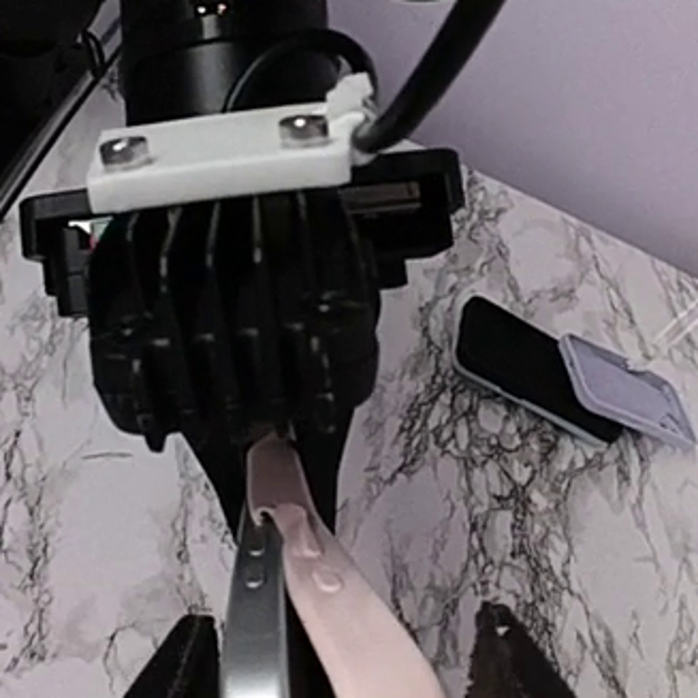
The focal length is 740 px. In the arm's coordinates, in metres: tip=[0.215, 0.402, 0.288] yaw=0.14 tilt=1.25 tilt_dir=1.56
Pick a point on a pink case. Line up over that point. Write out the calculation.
Pink case: at (376, 669)
Spot straight below the gripper: (344, 649)
Offset right in the picture ≈ -0.005 m, ignoring height (the point only appears right of the landing spot because of the viewpoint)
Offset up in the picture ≈ -0.007 m
Picture right, in the arm's axes = (cos(yaw), sin(yaw)) = (cos(0.14), sin(0.14)) = (0.990, 0.140)
Picture up, in the arm's axes = (-sin(yaw), cos(yaw)) = (-0.140, 0.990)
Move = offset right × picture right + offset up × picture up = -0.005 × (0.990, 0.140) + (-0.007) × (-0.140, 0.990) = (-0.004, -0.008) m
Target = tip + move = (0.215, 0.402) + (-0.004, -0.008) = (0.211, 0.394) m
Length of the move = √((-0.004)² + (-0.008)²) = 0.009 m
Lined up to begin with (within 0.02 m)? 0.009 < 0.02, so yes
